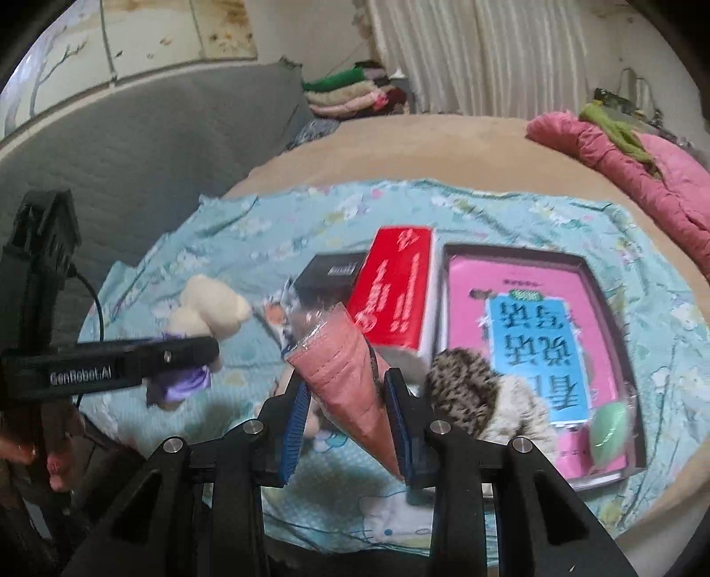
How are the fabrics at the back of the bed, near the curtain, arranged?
Folded and stacked in a pile
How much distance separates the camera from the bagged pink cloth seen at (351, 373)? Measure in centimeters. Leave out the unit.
11.3
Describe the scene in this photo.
A black gripper is in front of a bed covered with a light blue patterned sheet, where boxes, a soft toy and small cloth items are laid out. A second black device is at the left, with a person's fingers near it. Behind are a grey headboard, a stack of folded fabrics, a pale curtain and a pink quilt.
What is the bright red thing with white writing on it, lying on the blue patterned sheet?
It is a red box with white sides.
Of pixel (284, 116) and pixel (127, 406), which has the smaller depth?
pixel (127, 406)
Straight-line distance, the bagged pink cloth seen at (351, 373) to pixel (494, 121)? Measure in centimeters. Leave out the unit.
168.2
